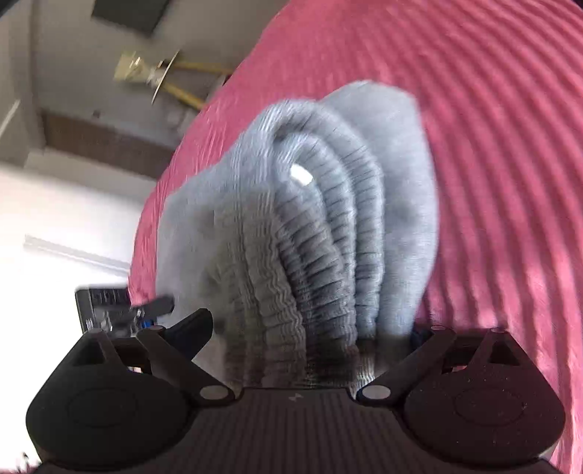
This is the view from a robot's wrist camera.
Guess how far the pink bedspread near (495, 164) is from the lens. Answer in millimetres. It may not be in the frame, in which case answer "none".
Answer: 89 mm.
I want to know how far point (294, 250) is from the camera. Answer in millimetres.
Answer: 106 mm.
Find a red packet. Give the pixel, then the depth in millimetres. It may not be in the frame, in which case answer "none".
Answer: none
